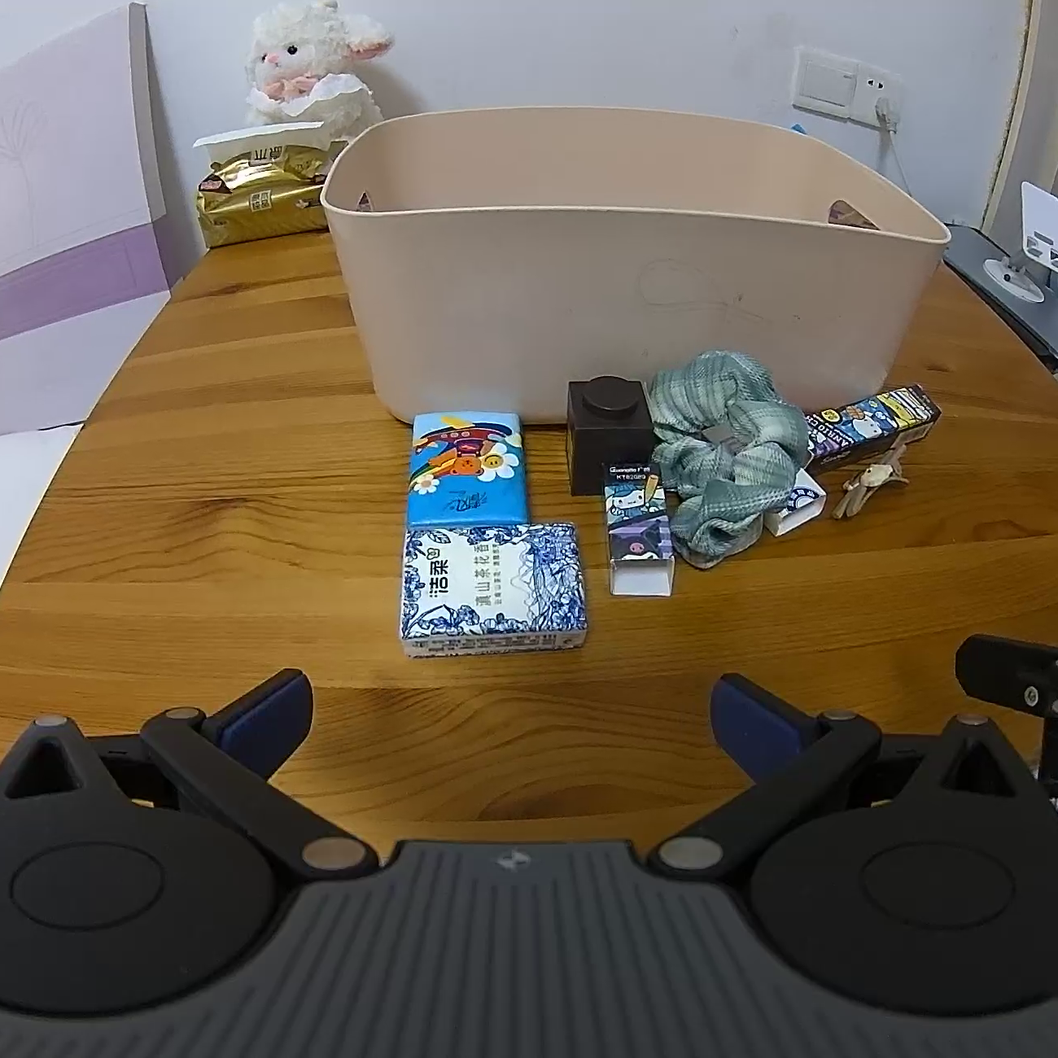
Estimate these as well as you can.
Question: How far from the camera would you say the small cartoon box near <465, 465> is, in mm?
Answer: 245

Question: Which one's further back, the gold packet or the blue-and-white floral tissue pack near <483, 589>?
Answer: gold packet

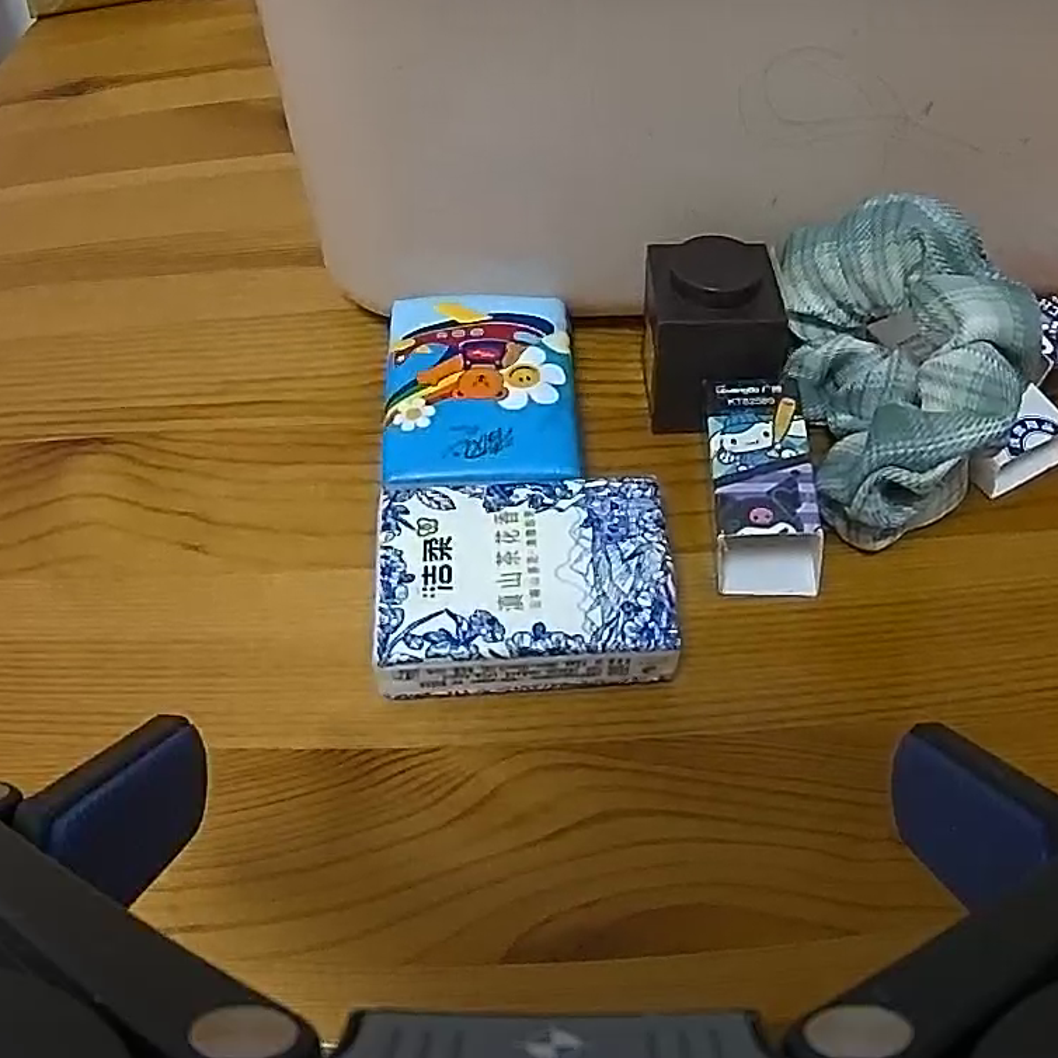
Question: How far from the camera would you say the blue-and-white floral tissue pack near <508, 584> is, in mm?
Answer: 217

